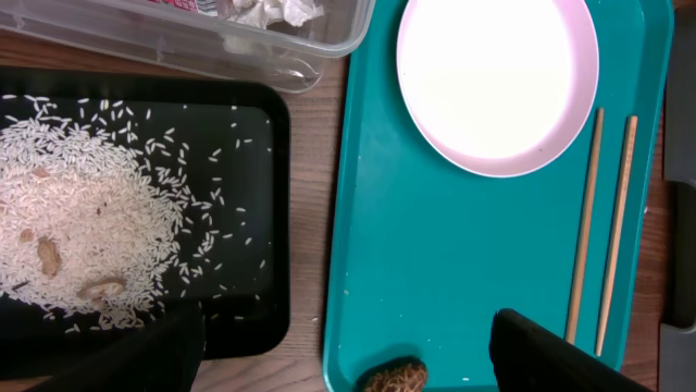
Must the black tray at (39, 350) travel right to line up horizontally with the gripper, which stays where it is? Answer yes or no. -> Yes
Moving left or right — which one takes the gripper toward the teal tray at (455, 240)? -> right
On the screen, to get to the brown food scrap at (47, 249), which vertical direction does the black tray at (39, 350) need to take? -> up
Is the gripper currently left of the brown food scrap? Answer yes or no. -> No
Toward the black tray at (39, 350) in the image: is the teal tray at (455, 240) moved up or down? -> down
